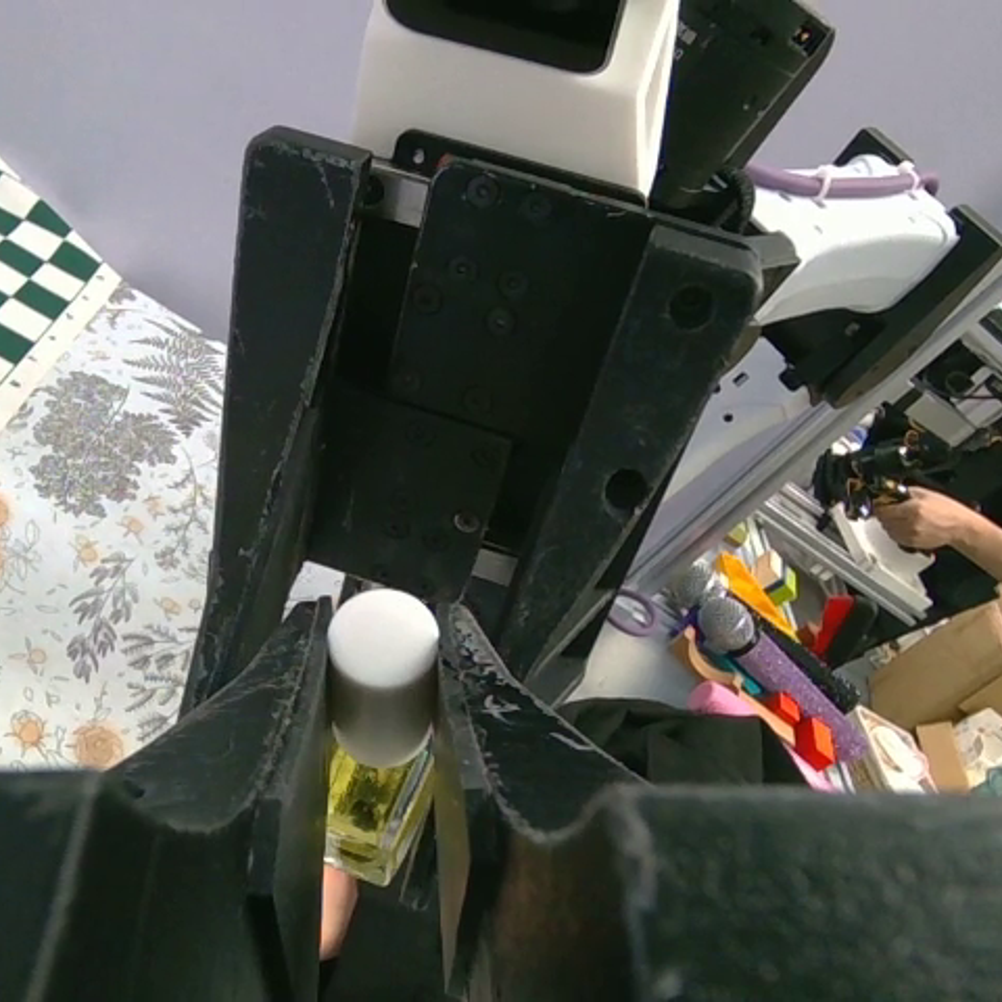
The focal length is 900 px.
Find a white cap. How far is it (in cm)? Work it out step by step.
Location: (380, 627)
Edges: (383, 589), (383, 767)
Apparent size = 767 - 589 = 178 px
Actual size ~ 2.5 cm
Distance from the camera = focal length * actual size / apparent size = 900 * 2.5 / 178 = 12.6 cm
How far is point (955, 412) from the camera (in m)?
0.96
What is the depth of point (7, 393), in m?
0.63
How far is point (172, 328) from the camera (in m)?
0.80
